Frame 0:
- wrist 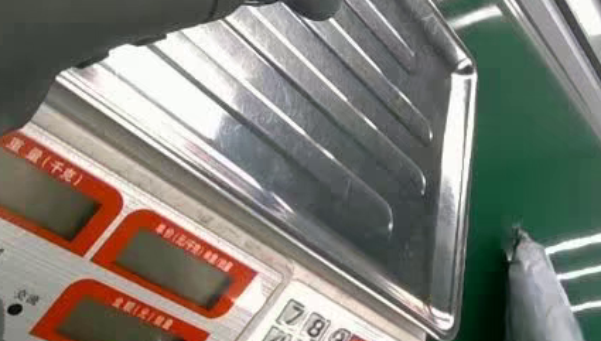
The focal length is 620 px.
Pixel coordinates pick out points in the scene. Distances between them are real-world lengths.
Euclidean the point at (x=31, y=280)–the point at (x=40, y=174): 4.0 centimeters
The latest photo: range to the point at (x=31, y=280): 24.0 centimeters
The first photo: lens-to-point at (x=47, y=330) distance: 24.7 centimeters
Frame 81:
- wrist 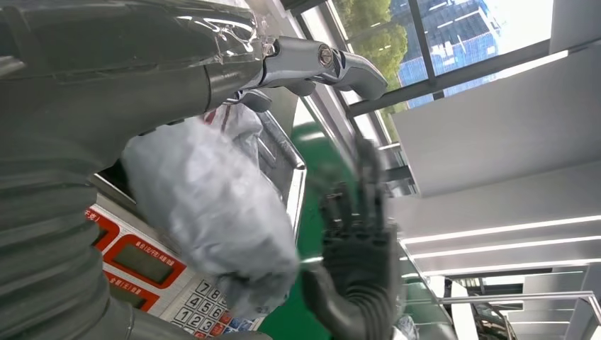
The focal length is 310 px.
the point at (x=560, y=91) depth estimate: 242.8 centimeters
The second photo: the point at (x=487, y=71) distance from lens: 254.9 centimeters
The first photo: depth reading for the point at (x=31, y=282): 24.0 centimeters
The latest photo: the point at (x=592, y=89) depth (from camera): 238.0 centimeters
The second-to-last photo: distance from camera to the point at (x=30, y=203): 23.1 centimeters
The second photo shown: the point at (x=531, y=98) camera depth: 249.6 centimeters
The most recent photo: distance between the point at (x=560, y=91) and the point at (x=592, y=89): 21.0 centimeters
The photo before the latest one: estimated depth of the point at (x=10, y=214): 23.0 centimeters
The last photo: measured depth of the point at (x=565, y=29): 219.5 centimeters
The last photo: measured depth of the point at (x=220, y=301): 31.9 centimeters
